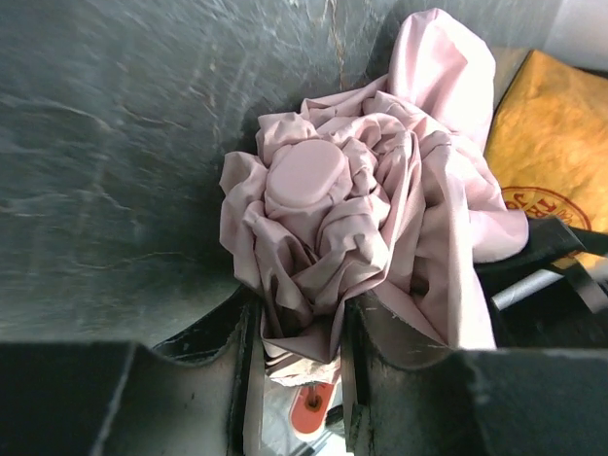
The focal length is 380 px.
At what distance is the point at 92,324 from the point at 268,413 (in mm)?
218

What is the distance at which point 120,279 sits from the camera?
94 mm

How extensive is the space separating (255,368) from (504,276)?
0.14 metres

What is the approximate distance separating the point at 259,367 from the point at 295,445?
0.43m

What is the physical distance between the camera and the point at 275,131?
0.352ft

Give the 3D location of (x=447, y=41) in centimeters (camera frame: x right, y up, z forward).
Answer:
(5.5, 7.2, 14.4)

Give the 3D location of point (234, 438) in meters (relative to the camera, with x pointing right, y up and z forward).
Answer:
(-0.013, -0.041, 0.074)

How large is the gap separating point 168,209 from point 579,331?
177 mm

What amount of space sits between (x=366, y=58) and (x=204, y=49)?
78 millimetres

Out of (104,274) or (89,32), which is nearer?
(89,32)

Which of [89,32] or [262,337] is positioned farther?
[262,337]

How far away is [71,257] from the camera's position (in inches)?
3.16

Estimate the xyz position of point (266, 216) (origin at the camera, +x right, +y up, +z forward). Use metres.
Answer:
(-0.010, 0.003, 0.104)

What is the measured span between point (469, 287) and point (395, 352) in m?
0.07

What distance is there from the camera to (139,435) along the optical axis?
39 mm

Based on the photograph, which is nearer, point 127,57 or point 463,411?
point 463,411

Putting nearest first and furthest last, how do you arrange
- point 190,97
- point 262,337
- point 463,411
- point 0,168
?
point 463,411, point 0,168, point 190,97, point 262,337

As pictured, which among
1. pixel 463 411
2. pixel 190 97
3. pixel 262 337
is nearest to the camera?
pixel 463 411

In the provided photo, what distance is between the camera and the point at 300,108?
12.2cm

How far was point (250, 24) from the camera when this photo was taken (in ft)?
0.29

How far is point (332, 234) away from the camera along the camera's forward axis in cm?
10.1

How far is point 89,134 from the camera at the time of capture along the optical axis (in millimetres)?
70

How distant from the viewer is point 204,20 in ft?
0.26
